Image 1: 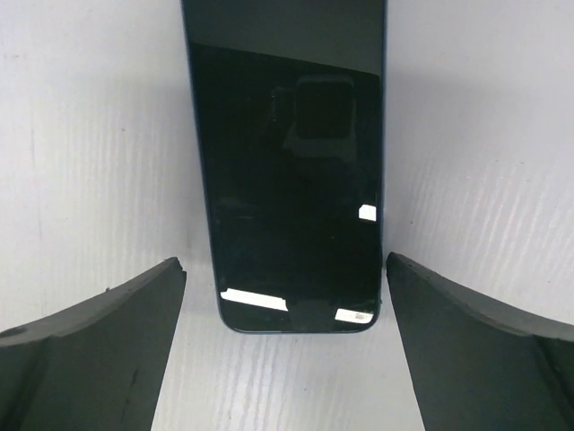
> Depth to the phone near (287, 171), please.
~13.7cm.
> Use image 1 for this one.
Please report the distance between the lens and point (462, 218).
~14.4cm.
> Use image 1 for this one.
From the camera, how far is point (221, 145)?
~13.5cm.
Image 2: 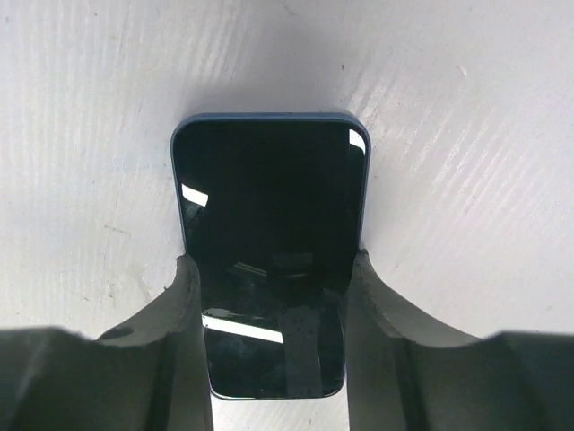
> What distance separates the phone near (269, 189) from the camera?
~12.7cm.
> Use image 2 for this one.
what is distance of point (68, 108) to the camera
~11.8cm.
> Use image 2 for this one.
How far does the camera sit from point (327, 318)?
~8.1cm.
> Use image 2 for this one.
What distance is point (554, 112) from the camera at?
~12.4cm.
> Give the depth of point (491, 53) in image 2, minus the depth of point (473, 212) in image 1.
-3.0cm.
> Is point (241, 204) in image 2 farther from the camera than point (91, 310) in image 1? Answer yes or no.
Yes.
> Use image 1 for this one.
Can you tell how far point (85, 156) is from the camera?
~14.8cm.
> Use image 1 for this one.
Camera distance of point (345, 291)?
~15.2cm.
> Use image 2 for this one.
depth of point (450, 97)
~12.0cm.
